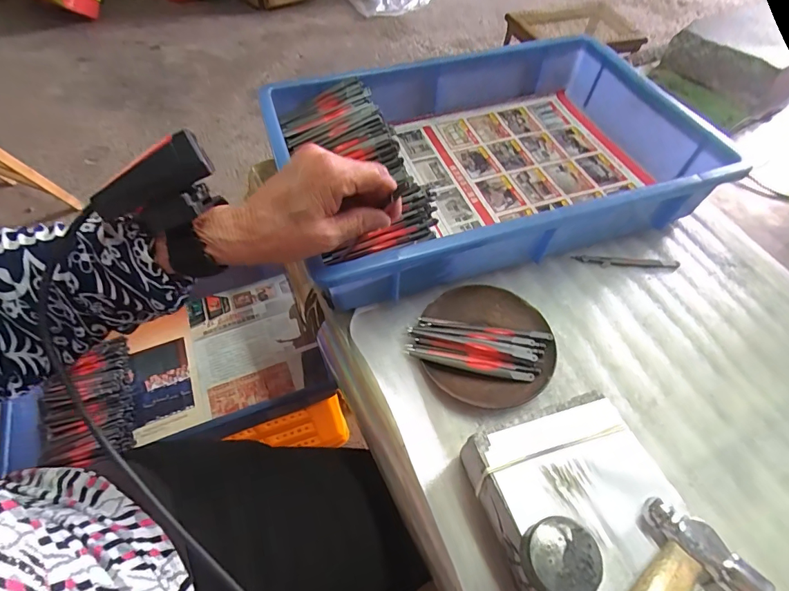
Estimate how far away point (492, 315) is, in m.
0.36
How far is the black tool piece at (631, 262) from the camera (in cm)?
42.8
